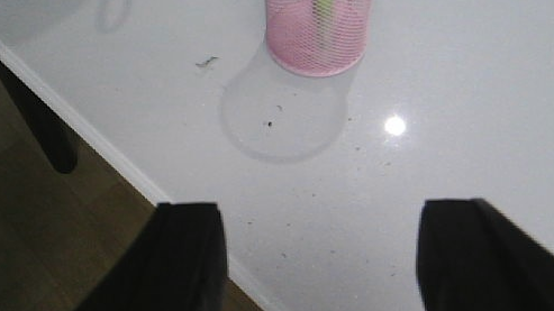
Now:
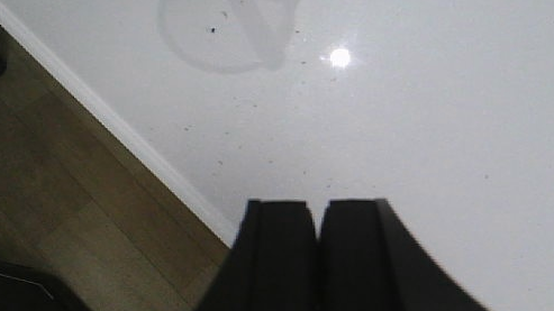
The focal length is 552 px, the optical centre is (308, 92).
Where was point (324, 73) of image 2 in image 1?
[379, 157]
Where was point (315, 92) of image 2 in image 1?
[371, 177]
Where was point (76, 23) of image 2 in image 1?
[145, 126]
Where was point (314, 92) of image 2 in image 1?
[370, 177]
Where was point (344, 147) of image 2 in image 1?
[405, 232]
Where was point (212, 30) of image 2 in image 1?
[269, 124]
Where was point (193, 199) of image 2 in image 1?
[260, 293]
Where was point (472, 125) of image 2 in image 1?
[535, 201]
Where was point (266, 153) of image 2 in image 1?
[328, 242]
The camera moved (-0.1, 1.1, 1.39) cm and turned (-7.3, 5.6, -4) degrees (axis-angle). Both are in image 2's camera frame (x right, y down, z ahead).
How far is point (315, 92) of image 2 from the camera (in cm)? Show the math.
In image 1: (371, 177)
Lens distortion: small
Without the rotation = (371, 177) rotated by (7.3, -5.6, 4) degrees = (313, 108)
Parallax in y = 108 − 92 = 16 px
Pixels from centre = 108 − 92 = 16 px
Depth = (focal length × move down − pixels from centre × move ahead) / parallax = (552 × 1.1 − 16 × 1.39) / 16 = (607.2 − 22.24) / 16 = 584.96 / 16 = 36.6 cm
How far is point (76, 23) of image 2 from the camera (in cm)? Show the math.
In image 1: (145, 126)
Lens distortion: small
Without the rotation = (145, 126) rotated by (7.3, -5.6, 4) degrees = (84, 42)
Parallax in y = 42 − 23 = 19 px
Pixels from centre = 42 − 92 = -50 px
Depth = (focal length × move down − pixels from centre × move ahead) / parallax = (552 × 1.1 − (-50) × 1.39) / 19 = (607.2 − (-69.5)) / 19 = 676.7 / 19 = 35.6 cm
